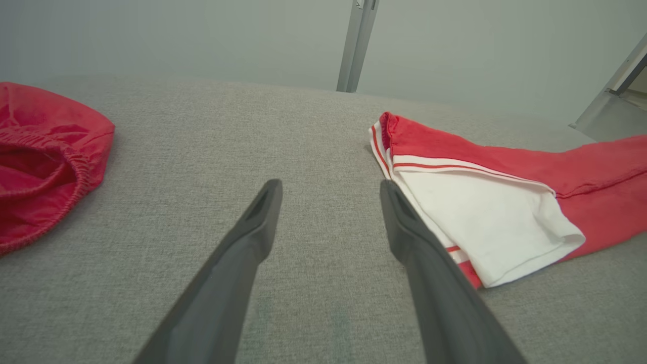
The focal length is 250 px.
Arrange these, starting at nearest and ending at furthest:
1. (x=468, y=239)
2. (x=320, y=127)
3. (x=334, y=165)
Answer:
(x=468, y=239), (x=334, y=165), (x=320, y=127)

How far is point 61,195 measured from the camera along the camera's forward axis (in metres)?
0.167

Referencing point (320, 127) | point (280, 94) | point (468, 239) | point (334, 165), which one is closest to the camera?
point (468, 239)

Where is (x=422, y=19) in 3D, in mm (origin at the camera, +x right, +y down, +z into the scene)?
(272, -423, 666)

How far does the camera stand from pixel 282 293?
15.7 centimetres

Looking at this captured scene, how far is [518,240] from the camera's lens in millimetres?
198

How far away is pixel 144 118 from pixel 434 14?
73.8 centimetres

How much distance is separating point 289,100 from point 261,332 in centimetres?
29.2

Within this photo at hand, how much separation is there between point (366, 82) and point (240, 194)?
665 mm

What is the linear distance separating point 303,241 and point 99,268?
0.428 ft

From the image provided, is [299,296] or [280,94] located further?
[280,94]

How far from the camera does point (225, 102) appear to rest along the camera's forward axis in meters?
0.318

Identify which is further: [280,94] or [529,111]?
[529,111]

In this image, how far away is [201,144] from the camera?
0.800 ft

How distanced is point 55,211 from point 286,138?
194 millimetres

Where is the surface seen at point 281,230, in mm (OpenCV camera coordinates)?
(-31, 43, 188)

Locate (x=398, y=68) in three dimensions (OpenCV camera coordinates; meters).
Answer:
(0.229, -0.321, 0.749)

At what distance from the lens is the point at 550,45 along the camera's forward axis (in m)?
0.756

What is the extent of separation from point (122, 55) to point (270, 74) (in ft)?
1.227

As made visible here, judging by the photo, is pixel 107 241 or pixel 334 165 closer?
pixel 107 241

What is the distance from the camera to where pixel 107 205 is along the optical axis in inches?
7.06

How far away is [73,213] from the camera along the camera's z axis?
17.0cm

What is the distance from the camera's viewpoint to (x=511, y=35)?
0.722 meters
